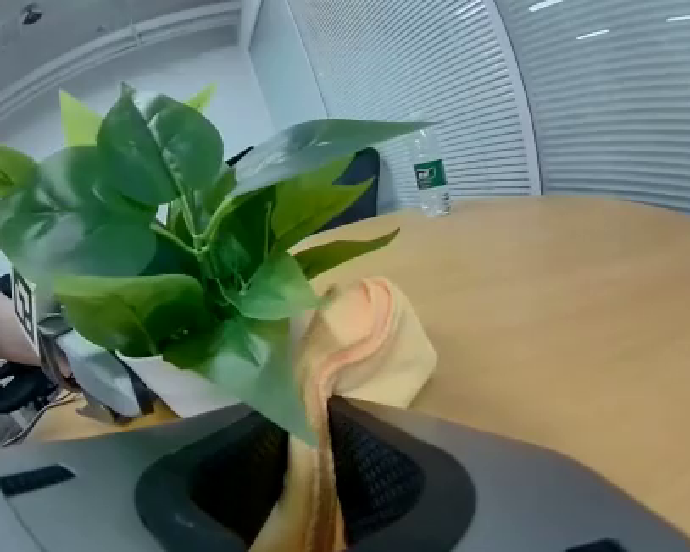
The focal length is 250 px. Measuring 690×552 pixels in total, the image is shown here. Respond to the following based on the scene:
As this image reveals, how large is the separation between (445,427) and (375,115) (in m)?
1.265

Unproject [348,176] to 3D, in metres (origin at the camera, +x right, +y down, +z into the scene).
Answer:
(0.024, -0.484, 1.206)

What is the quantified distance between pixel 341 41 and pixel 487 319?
139.4 cm

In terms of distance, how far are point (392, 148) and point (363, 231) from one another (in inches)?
26.40

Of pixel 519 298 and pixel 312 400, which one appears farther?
pixel 519 298

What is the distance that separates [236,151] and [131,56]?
1.601 metres

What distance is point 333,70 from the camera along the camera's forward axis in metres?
1.130

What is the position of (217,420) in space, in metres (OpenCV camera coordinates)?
(-0.043, 0.052, 0.076)

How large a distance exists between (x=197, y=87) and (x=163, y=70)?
429 millimetres

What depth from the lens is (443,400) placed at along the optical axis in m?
0.147

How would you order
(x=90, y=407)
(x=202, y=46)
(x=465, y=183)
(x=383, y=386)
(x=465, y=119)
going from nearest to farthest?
(x=383, y=386), (x=90, y=407), (x=465, y=119), (x=465, y=183), (x=202, y=46)

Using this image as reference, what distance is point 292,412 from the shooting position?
0.316ft

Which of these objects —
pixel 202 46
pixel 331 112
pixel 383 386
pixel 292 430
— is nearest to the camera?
pixel 292 430

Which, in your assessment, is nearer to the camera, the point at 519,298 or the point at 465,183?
the point at 519,298

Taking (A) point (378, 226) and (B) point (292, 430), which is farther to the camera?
(A) point (378, 226)

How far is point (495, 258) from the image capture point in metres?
0.302

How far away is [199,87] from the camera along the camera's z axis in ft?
6.250

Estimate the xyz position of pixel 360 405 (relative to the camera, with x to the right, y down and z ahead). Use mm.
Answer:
(7, 52, 98)

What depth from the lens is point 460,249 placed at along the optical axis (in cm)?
35.6

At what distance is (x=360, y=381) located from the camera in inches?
4.65

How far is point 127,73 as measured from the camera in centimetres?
158.1

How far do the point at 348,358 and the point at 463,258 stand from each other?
0.269 meters

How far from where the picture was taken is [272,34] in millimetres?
1414
